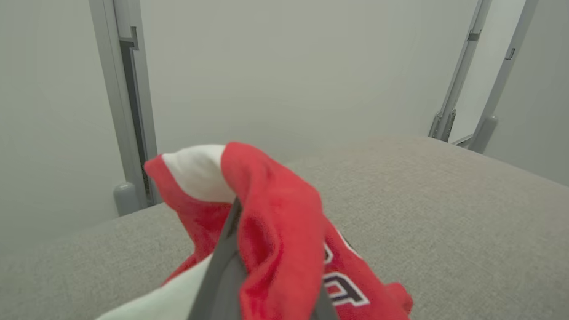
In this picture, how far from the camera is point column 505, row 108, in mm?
I'd estimate 1076 mm.

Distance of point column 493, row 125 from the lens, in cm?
Estimated at 111.6 cm.

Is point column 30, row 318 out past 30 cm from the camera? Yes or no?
No

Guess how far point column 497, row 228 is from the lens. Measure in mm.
I'd say 298 mm.

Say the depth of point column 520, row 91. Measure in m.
Depth: 1.032 m.

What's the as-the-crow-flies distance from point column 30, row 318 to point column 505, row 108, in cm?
The distance is about 132.6 cm.

